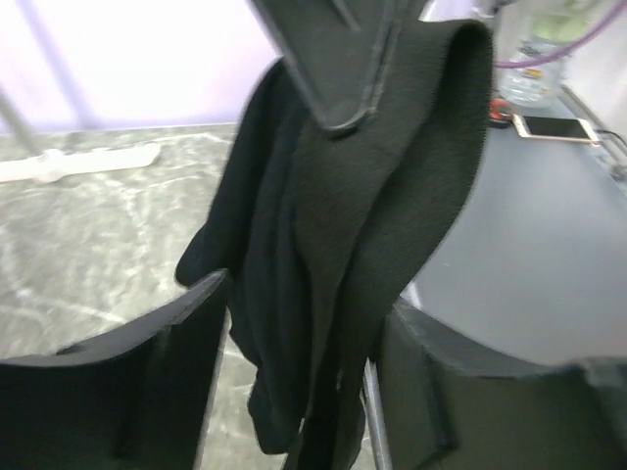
- foreground pick, the spot at pixel column 230, row 57 vs the hanging underwear @ column 333, row 225: the hanging underwear @ column 333, row 225
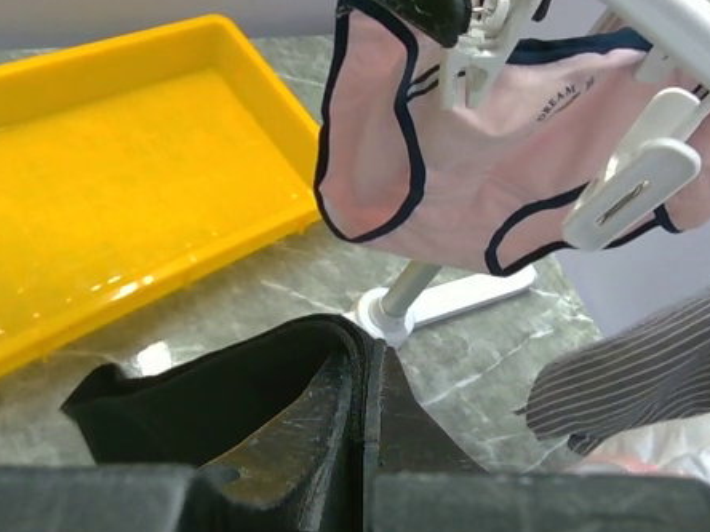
- foreground pick, the grey striped garment @ column 696, row 344 vs the spot at pixel column 395, row 243: the grey striped garment @ column 696, row 344
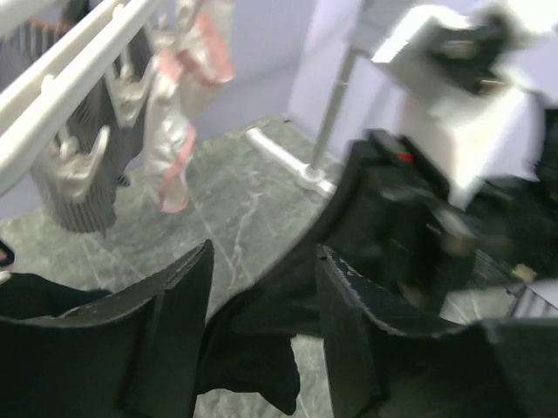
- foreground pick, the grey striped garment @ column 78, row 209 vs the spot at pixel column 362, row 222: the spot at pixel column 362, row 222
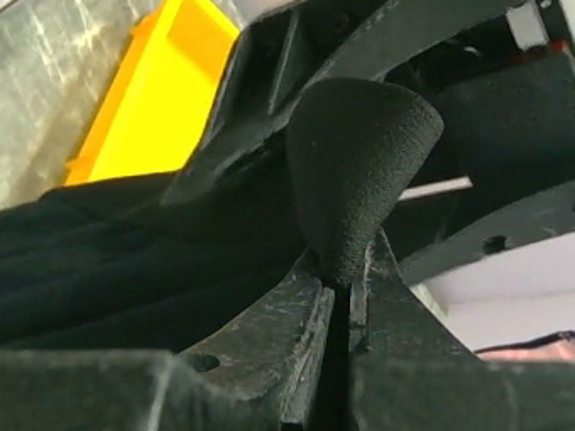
- foreground pick, the spot at pixel column 261, row 63 vs the spot at pixel column 234, row 266: the spot at pixel column 234, row 266
